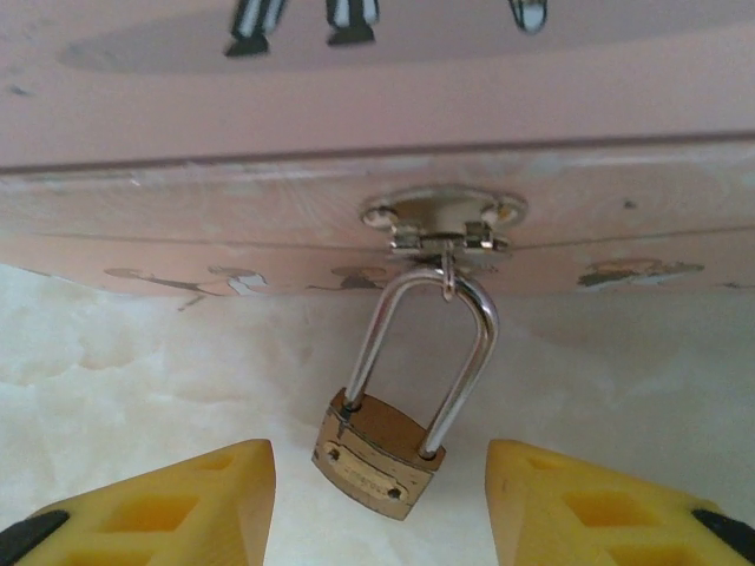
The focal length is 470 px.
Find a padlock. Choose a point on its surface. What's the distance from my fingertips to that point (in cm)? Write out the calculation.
Where the fingertips would meet: at (380, 463), depth ≈ 9.3 cm
Padlock: at (375, 454), depth ≈ 10.9 cm
Forward = object depth − fingertip depth = 10.9 − 9.3 = 1.6 cm
Right of the fingertips ≈ -0.1 cm
Down from the fingertips ≈ 0.4 cm
Straight-line distance = √(forward² + right² + down²) = √(1.6² + (-0.1)² + 0.4²) = 1.7 cm
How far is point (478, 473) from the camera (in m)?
0.126
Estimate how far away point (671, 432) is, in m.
0.121
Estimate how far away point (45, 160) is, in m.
0.064
